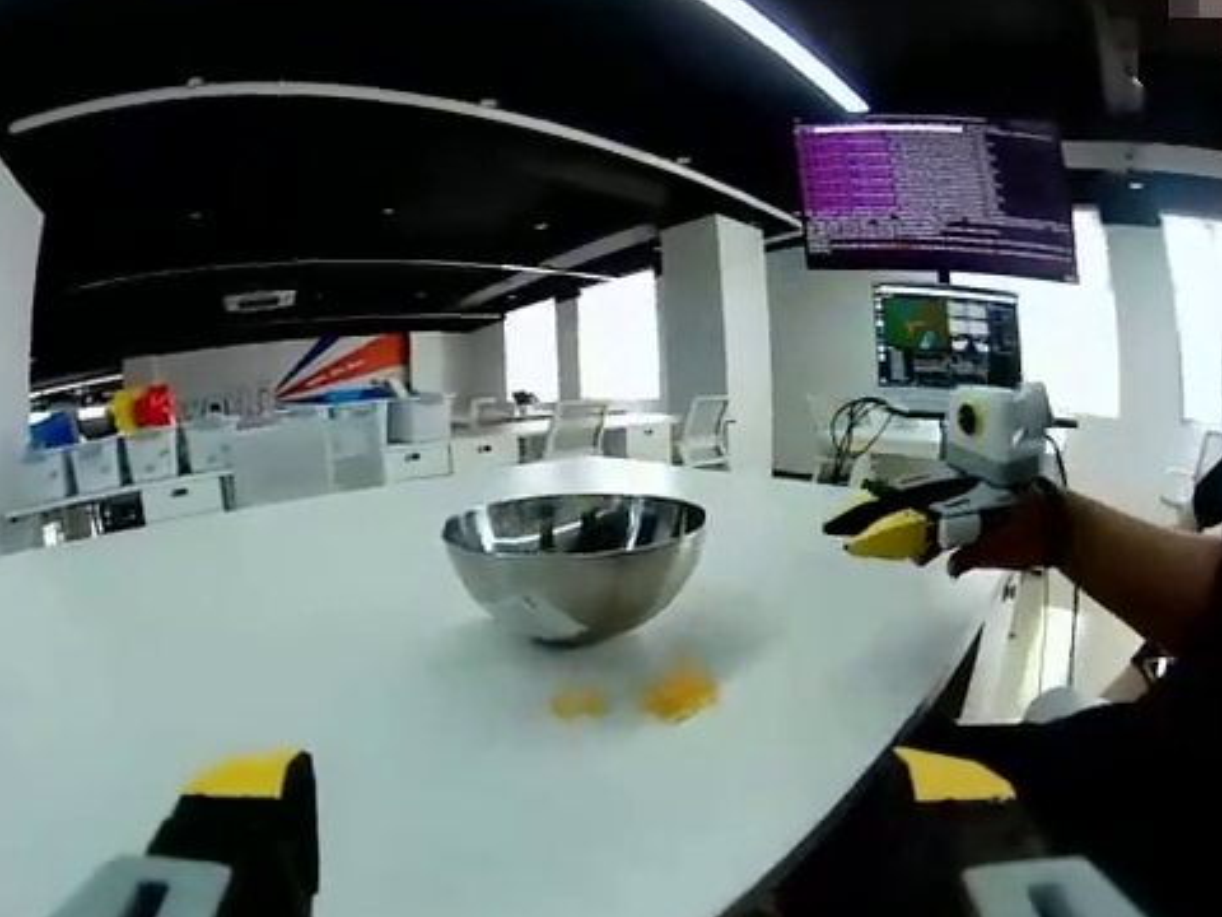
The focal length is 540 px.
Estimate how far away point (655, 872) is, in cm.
17.9
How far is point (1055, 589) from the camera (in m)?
2.097
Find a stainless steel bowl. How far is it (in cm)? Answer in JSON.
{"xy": [568, 569], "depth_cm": 31.6}
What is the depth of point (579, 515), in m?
0.468
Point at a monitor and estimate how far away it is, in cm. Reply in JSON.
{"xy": [943, 194], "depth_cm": 78.8}
